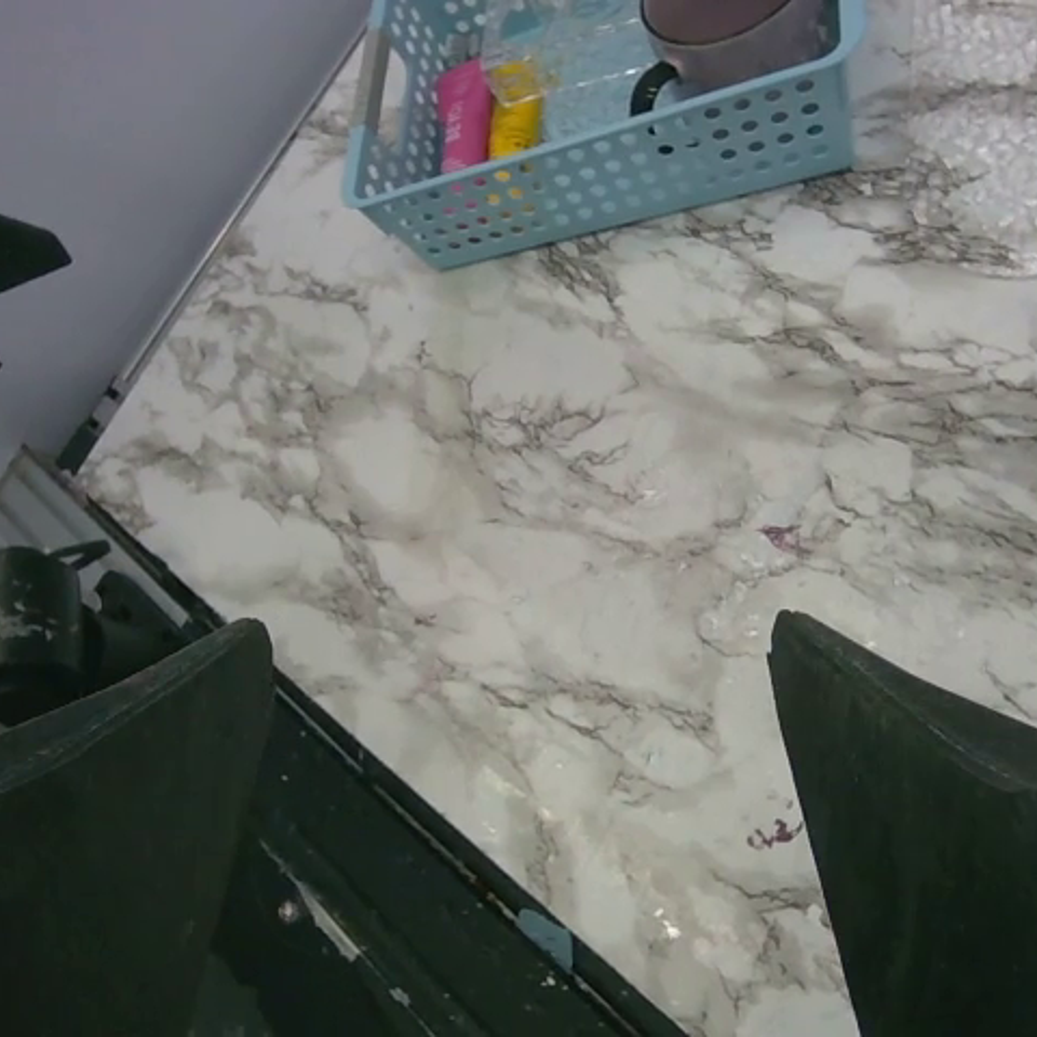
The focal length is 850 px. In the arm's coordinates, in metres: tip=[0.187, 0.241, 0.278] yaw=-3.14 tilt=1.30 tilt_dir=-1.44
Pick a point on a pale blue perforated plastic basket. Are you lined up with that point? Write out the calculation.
Pale blue perforated plastic basket: pixel (770, 130)
Spot straight below the gripper: (796, 784)
Offset right in the image ≈ 0.035 m, ignoring height (the point only appears left of the landing spot because of the viewpoint)
Offset up in the image ≈ 0.310 m
Image right, in the arm's axes = (cos(yaw), sin(yaw)) = (cos(-3.14), sin(-3.14)) = (-1.000, -0.002)
Image up, in the arm's axes = (-sin(yaw), cos(yaw)) = (0.002, -1.000)
Move = offset right × image right + offset up × image up = 0.035 × (-1.000, -0.002) + 0.310 × (0.002, -1.000) = (-0.034, -0.310) m
Goal = tip + move = (0.187, 0.241) + (-0.034, -0.310) = (0.153, -0.069) m
Length of the move = √((-0.034)² + (-0.310)²) = 0.312 m
Lined up (within 0.02 m)? 0.312 ≥ 0.02, so no
